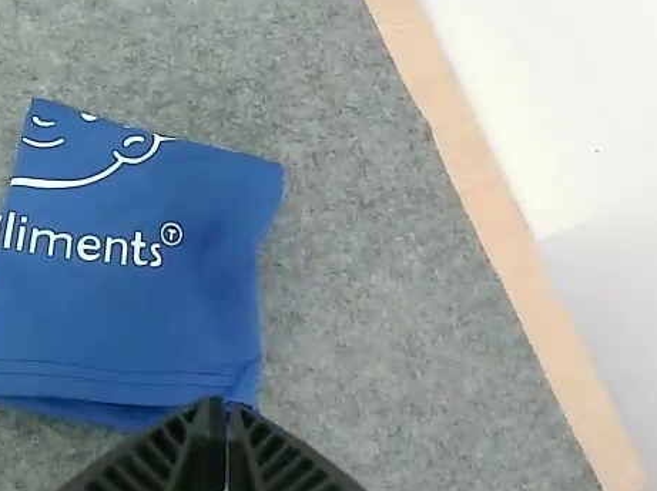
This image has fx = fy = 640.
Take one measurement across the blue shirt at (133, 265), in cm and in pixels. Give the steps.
Physical size ≈ 15.6 cm
Opposite edges: (101, 423), (161, 135)
Apparent size = √((161 - 101)² + (423 - 135)²) = 294 px
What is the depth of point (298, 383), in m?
0.363
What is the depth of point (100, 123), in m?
0.342
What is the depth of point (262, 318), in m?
0.367
